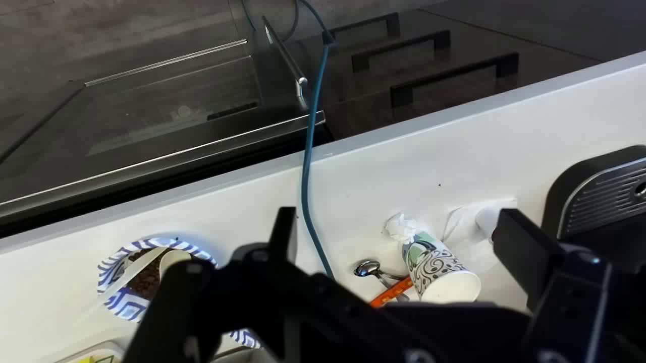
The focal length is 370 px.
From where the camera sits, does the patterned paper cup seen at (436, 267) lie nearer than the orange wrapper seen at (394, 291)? Yep.
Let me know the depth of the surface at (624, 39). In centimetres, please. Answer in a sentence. Looking through the camera, the surface at (624, 39) is about 65.2 cm away.
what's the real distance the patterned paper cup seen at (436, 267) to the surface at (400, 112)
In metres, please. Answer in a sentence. The actual distance between the patterned paper cup seen at (436, 267) and the surface at (400, 112) is close to 0.239 m.
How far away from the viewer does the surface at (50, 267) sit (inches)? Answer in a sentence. Along the camera's viewing axis, the surface at (50, 267) is 18.5 in out.
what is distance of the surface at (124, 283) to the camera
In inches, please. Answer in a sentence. The camera sees the surface at (124, 283) at a depth of 18.6 in.
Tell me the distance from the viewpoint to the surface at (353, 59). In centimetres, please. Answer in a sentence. The surface at (353, 59) lies at roughly 77.3 cm from the camera.
